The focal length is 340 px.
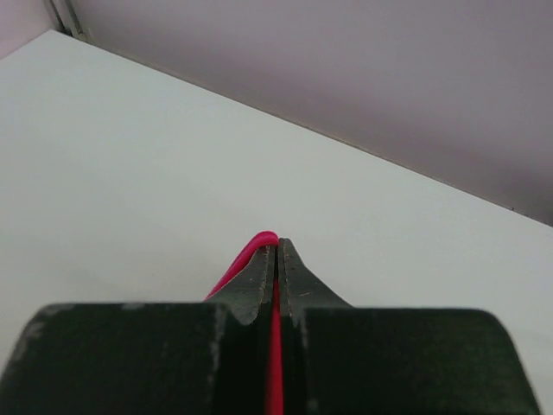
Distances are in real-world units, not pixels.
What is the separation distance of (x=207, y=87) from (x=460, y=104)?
33.2cm

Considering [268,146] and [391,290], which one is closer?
[391,290]

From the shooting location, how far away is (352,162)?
37.7cm

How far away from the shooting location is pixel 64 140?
35.3cm

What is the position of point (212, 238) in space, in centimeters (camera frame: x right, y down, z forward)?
(-6.2, 2.6, 30.9)

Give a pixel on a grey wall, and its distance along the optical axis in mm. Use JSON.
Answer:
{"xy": [389, 70], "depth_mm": 364}

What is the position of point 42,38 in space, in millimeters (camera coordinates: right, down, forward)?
(-315, -227, 442)

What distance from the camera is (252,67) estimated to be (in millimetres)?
434

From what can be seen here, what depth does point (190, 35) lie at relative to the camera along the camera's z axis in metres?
0.43

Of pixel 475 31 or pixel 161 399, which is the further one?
pixel 475 31

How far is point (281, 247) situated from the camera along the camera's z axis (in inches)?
5.23

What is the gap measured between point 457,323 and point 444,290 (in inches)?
12.13

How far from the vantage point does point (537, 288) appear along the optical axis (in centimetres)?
31.9

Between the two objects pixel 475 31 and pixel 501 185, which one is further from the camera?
pixel 501 185

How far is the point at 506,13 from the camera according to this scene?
285 mm

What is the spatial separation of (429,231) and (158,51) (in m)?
0.43

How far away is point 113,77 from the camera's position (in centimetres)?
41.5

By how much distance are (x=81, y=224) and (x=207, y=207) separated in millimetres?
113
